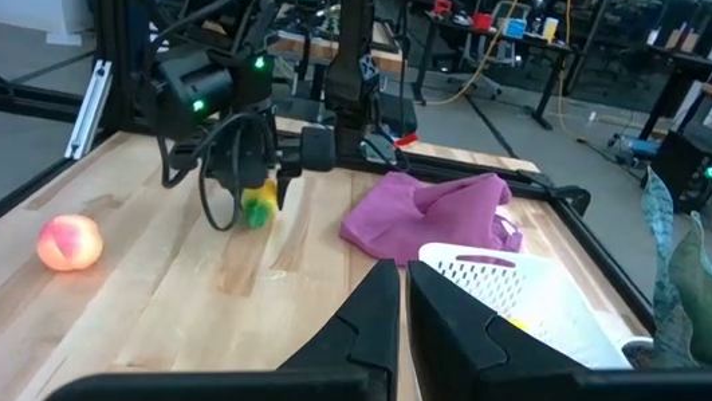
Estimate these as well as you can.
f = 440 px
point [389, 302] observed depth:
80mm.
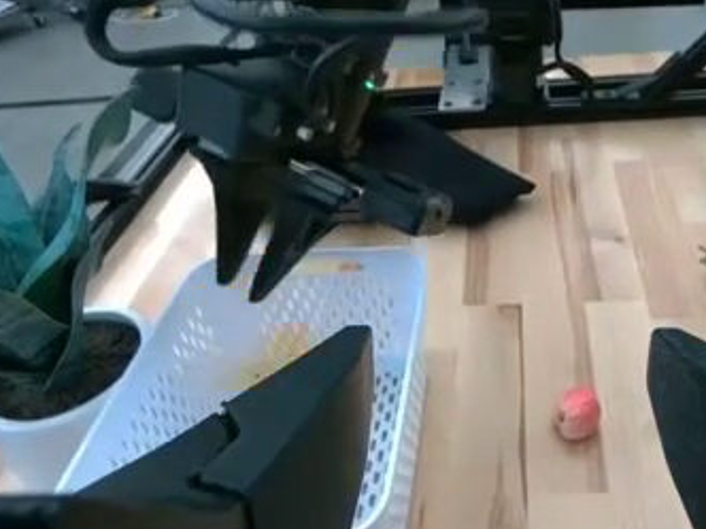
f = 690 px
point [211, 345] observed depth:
510mm.
